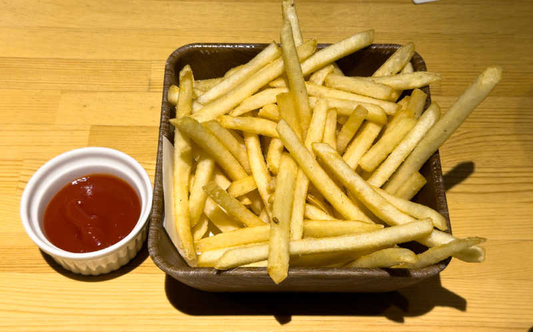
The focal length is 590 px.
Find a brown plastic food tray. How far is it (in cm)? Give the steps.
Position in the image: (297, 275)
Edges: (164, 91), (404, 286)
Apparent span = sqrt((404 - 164)^2 + (286 - 91)^2) = 309 px
Actual span: about 16.1 cm
Distance from the camera = focal length * actual span / apparent span = 590 * 16.1 / 309 = 30.7 cm
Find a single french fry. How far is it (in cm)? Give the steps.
Position in the image: (330, 244)
Edges: (216, 262), (432, 228)
Apparent span = sqrt((432 - 216)^2 + (262 - 228)^2) = 219 px
Actual span: about 10.4 cm
Distance from the camera = focal length * actual span / apparent span = 590 * 10.4 / 219 = 28.0 cm
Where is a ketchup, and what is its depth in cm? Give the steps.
Position in the image: (91, 213)
Edges: (44, 231), (138, 196)
Apparent span = sqrt((138 - 44)^2 + (231 - 196)^2) = 100 px
Actual span: about 5.6 cm
Distance from the camera = focal length * actual span / apparent span = 590 * 5.6 / 100 = 33.0 cm
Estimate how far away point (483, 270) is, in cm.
35.4
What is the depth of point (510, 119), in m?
0.419
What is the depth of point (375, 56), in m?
0.373
